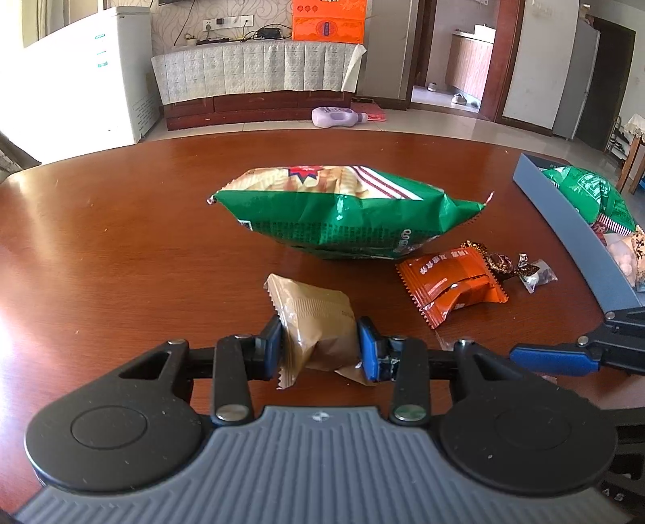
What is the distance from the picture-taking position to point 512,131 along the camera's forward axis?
211.6 centimetres

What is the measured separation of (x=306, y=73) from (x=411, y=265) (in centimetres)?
168.3

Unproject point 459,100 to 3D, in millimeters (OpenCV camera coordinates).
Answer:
(1441, -1582, 2592)

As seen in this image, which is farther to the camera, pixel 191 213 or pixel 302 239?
pixel 191 213

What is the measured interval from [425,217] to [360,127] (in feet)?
5.68

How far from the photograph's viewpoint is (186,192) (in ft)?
0.89

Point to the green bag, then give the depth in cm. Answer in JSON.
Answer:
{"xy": [346, 213], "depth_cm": 14.2}

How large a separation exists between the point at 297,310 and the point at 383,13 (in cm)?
224.9

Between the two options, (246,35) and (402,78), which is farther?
(402,78)

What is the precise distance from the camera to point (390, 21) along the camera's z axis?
5.230ft

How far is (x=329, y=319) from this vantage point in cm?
12.1

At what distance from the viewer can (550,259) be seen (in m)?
0.23

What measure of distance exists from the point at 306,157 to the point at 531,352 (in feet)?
0.97

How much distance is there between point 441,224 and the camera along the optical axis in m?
0.14

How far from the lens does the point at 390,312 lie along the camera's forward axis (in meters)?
0.18

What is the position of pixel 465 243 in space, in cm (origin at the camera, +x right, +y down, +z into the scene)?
(11.8, -0.6, 22.5)

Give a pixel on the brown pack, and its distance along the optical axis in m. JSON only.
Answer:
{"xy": [318, 322], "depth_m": 0.117}

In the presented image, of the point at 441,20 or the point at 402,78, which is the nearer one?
the point at 402,78

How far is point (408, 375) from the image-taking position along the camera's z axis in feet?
0.26
